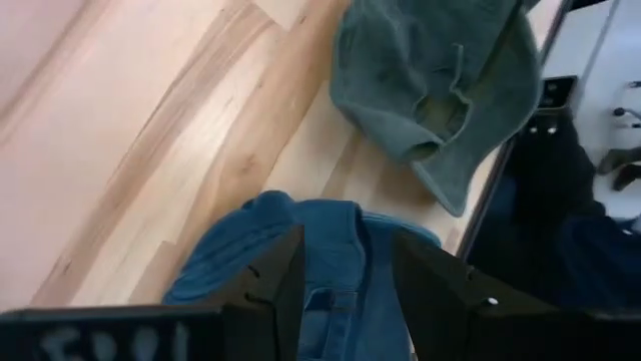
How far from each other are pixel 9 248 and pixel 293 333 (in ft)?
0.741

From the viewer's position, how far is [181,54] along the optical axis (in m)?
0.244

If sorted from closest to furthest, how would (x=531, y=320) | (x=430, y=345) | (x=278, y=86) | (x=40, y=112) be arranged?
(x=531, y=320), (x=430, y=345), (x=40, y=112), (x=278, y=86)

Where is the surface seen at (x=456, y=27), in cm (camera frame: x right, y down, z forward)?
(12.0, -14.0, 28.9)

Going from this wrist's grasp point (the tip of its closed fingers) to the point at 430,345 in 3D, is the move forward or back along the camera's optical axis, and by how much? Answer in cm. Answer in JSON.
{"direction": "back", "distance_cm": 3.2}

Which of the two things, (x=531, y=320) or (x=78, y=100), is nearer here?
(x=531, y=320)

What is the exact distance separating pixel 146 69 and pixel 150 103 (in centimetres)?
2.4

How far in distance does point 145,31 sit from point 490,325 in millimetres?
269

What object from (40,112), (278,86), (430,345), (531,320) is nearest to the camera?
(531,320)

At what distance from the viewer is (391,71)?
295 mm

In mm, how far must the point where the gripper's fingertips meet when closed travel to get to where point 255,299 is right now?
54

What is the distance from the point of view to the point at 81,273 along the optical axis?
0.226 m

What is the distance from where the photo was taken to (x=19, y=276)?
0.208 metres

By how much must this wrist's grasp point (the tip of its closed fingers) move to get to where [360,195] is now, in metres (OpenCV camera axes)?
(0.030, -0.007, 0.243)

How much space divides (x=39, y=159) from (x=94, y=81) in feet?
0.202

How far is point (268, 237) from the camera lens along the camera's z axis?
24.4 centimetres

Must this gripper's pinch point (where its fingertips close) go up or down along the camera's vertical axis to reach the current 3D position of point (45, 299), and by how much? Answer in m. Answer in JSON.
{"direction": "down", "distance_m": 0.058}

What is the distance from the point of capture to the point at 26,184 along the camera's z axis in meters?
0.205

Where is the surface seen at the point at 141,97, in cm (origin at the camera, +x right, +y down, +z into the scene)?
(-13.1, -6.2, 23.3)

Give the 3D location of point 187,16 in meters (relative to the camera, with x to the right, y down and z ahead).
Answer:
(-0.102, -0.126, 0.243)

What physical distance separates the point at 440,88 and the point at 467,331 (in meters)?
0.291

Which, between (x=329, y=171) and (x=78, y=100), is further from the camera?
(x=329, y=171)

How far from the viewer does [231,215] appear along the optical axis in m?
0.245

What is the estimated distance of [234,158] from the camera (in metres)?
0.275

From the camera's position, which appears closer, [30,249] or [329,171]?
[30,249]

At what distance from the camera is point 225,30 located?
25.9cm
